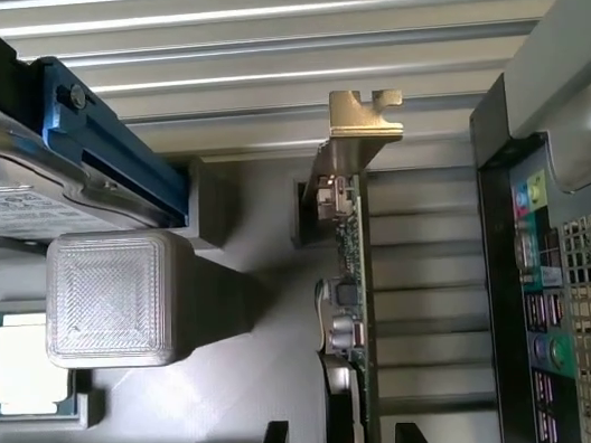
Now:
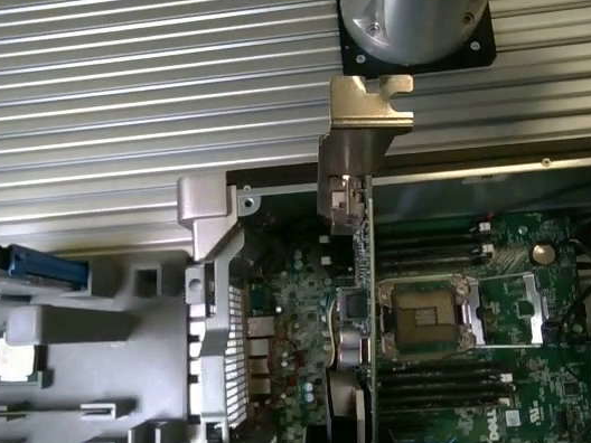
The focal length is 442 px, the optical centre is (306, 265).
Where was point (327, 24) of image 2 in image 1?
out of view
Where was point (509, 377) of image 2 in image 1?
out of view
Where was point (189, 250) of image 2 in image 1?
hidden
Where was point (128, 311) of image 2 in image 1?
[253, 274]
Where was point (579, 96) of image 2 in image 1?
out of view
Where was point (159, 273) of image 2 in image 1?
hidden
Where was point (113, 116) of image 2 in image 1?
out of view
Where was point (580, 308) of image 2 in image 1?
out of view
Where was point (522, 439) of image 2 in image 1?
out of view
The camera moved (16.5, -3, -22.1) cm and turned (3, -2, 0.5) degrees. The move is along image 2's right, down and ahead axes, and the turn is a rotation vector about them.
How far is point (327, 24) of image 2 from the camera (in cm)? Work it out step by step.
Same point in image 1: out of view, so can't triangulate
Depth by eye ≈ 48.5 cm
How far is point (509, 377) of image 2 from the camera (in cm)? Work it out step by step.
Same point in image 1: out of view, so can't triangulate
Depth by eye ≈ 37.7 cm
